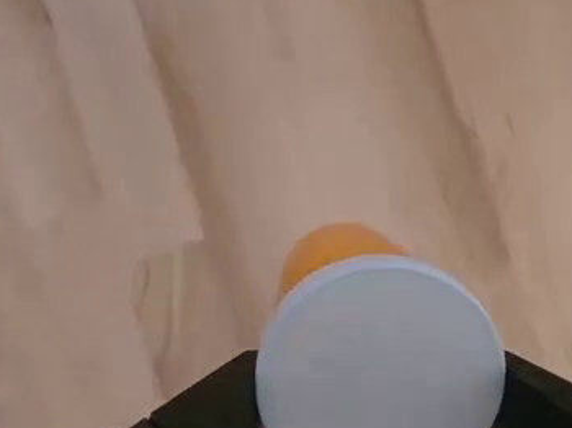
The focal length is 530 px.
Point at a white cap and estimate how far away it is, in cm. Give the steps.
Location: (381, 374)
Edge pixels: (265, 330), (499, 404)
Apparent size = √((499 − 265)² + (404 − 330)²) = 245 px
Real size ≈ 4.2 cm
Distance = focal length × real size ÷ apparent size = 530 × 4.2 ÷ 245 = 9.1 cm
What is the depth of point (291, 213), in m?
0.263
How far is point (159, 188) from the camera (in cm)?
26.9
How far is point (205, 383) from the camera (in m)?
0.088
